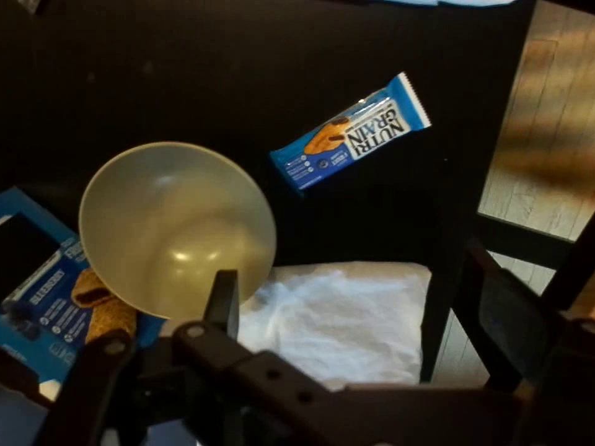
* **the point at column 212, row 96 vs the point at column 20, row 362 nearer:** The point at column 20, row 362
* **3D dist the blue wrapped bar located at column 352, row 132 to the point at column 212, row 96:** 12.4 centimetres
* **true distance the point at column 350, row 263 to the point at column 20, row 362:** 28.7 centimetres
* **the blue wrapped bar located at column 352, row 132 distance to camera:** 39.4 centimetres
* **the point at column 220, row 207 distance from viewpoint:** 40.6 centimetres
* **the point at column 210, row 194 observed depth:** 40.1 centimetres
